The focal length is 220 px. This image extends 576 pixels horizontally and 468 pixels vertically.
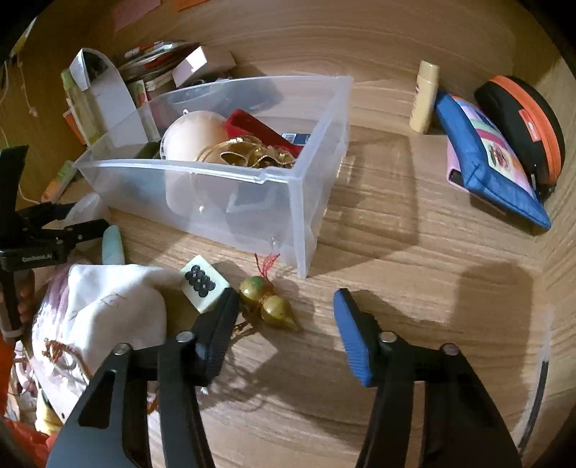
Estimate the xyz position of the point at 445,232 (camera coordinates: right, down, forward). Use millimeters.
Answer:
(129, -6, 145)

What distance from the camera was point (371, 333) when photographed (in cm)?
7.3

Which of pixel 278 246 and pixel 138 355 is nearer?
pixel 138 355

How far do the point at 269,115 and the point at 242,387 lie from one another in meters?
0.250

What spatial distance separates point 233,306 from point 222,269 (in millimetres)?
50

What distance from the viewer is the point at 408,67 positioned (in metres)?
0.197

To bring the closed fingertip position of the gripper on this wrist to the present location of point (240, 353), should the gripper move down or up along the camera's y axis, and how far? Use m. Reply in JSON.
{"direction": "down", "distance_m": 0.028}

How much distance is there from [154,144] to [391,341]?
0.272 m

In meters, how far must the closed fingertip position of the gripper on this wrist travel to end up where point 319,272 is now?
0.027

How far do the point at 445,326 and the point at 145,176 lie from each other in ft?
0.684

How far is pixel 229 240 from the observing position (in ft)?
0.484

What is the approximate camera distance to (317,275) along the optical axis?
137 mm

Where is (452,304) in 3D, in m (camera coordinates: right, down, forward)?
(0.111, 0.043, 0.112)

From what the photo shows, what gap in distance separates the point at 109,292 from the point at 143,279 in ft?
0.069

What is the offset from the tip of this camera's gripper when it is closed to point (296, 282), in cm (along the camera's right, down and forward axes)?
(0.6, -1.0, 0.6)

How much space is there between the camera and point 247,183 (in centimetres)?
8.6

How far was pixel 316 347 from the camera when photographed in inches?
4.35

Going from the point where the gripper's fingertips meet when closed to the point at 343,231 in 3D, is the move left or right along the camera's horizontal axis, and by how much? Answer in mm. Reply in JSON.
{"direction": "right", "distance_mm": 41}

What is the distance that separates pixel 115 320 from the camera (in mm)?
82

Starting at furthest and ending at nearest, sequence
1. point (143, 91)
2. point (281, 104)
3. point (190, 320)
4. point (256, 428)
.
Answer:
point (143, 91) → point (281, 104) → point (190, 320) → point (256, 428)

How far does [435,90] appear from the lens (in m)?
0.173

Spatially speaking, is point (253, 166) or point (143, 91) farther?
point (143, 91)

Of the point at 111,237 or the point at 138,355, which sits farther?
the point at 111,237

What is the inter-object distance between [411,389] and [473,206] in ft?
0.653

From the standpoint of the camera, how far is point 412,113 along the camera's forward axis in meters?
0.229

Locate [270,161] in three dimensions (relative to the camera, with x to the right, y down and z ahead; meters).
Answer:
(-0.008, -0.046, 0.128)

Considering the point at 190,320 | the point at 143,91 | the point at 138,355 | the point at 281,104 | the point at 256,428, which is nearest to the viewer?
the point at 138,355
